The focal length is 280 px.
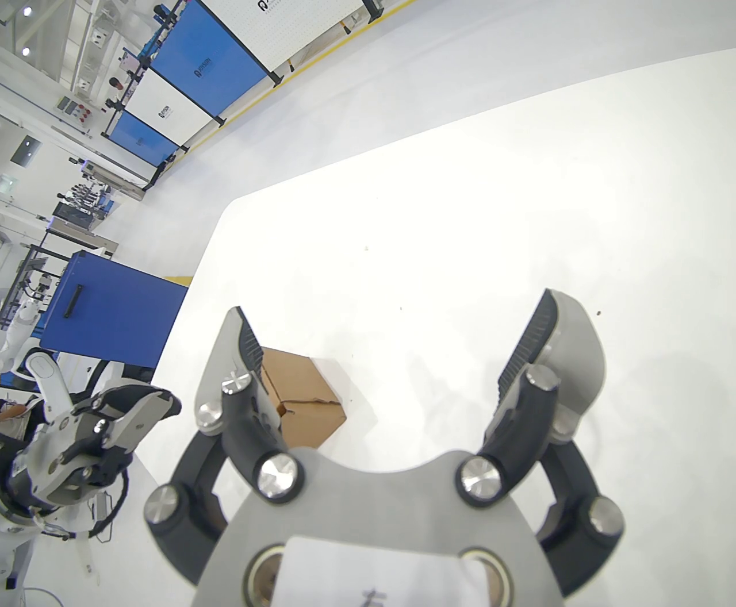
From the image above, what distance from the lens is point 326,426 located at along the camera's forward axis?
0.273 meters

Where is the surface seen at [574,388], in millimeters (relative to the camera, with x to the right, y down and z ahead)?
(57, 28, 79)

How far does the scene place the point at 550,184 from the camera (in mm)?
258

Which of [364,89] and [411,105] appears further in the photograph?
[364,89]

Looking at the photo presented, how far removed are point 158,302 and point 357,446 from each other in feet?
4.718

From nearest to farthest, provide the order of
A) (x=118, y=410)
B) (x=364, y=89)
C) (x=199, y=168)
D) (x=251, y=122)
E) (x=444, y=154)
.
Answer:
1. (x=118, y=410)
2. (x=444, y=154)
3. (x=364, y=89)
4. (x=251, y=122)
5. (x=199, y=168)

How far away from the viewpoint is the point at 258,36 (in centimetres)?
278.7

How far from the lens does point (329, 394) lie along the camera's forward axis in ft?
0.966

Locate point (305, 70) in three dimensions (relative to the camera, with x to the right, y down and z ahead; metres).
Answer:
(-0.747, -2.342, 2.817)

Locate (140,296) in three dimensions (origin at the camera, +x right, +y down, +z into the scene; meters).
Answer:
(-1.085, 0.022, 1.217)

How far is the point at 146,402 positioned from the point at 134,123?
5853 millimetres

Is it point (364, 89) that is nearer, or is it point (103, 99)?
point (364, 89)

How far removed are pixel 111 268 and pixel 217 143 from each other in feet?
10.647

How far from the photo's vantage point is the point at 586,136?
252 millimetres

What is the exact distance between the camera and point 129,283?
117.8 centimetres

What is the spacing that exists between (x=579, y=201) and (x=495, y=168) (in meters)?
0.093

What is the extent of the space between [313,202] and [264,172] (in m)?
2.253

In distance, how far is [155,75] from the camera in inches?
130.13

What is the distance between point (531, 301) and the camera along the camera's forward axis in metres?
0.233

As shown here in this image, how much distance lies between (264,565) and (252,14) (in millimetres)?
3990

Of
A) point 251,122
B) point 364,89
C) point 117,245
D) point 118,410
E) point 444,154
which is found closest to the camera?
point 118,410

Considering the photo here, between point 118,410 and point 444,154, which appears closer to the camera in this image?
point 118,410

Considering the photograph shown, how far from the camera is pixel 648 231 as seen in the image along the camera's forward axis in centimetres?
20.3
